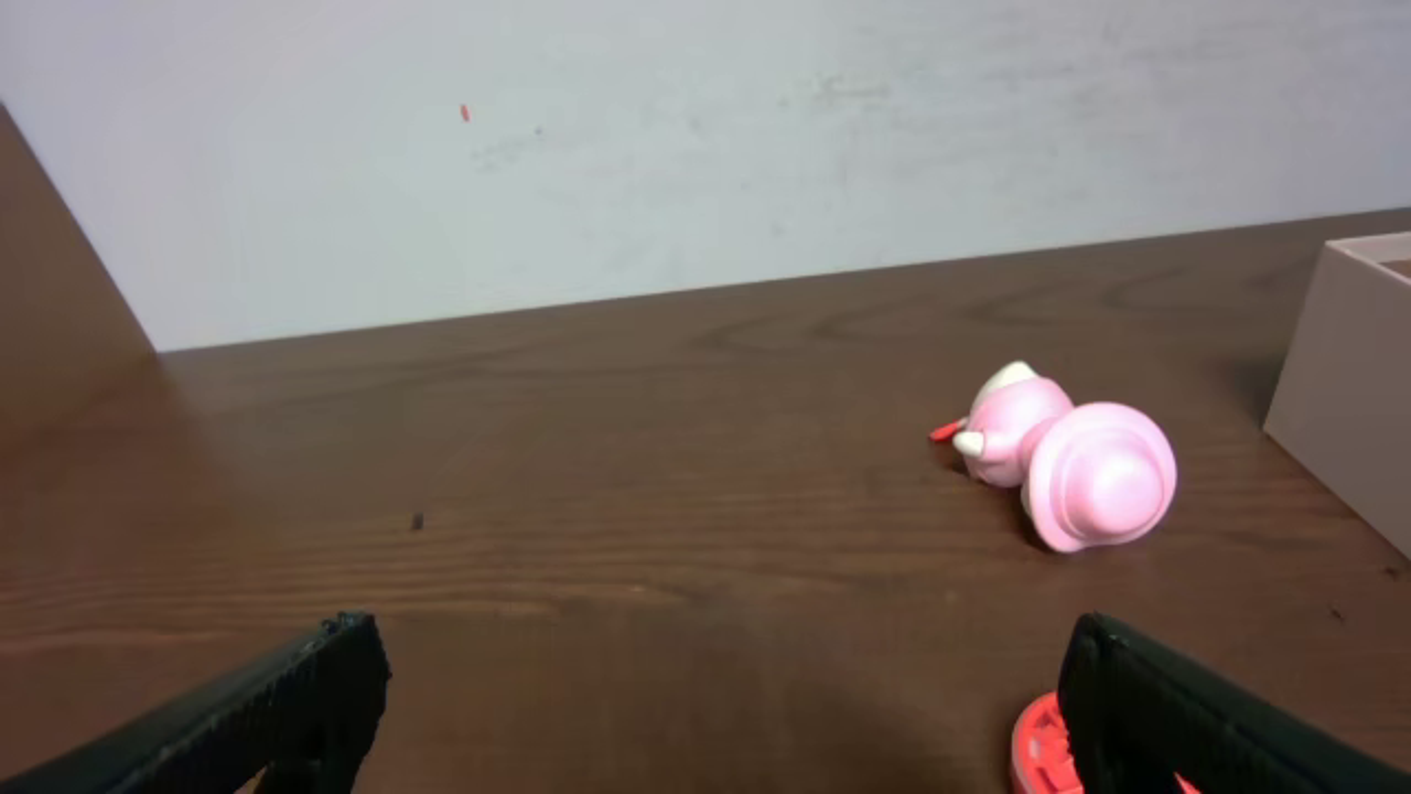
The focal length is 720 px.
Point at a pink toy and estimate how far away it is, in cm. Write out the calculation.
Position in the image: (1090, 462)
Edges: (989, 381), (1150, 529)
Size in the image = sqrt((1150 - 989)^2 + (529 - 381)^2) = 219 px
Real size: about 9.5 cm
Distance = focal length * real size / size in the image = 720 * 9.5 / 219 = 31.2 cm
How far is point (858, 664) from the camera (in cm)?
28.5
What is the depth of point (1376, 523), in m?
0.308
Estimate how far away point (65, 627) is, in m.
0.367
